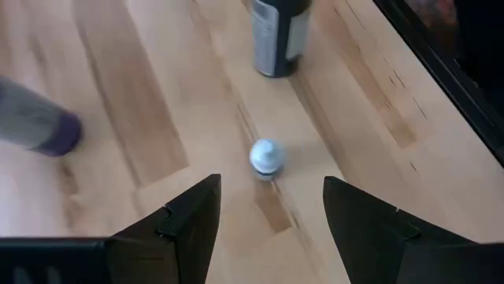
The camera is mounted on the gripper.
how far do the fingers have to go forward to get to the tiny food coloring bottle located at <264, 158>
In m, please. Just the number.
=> 0.020
To get my fingers lined up with the dark bottle located at <280, 35>, which way and how far do I move sideways? In m, please. Just the number. Positive means left.
=> -0.005
tcp to the black frame rail along the approach axis, how far
In m, please. Just the number.
=> 0.093
Quick check: fingertips to the dark bottle located at <280, 35>, along the approach axis, how far? In m, please. Just the number.
=> 0.059
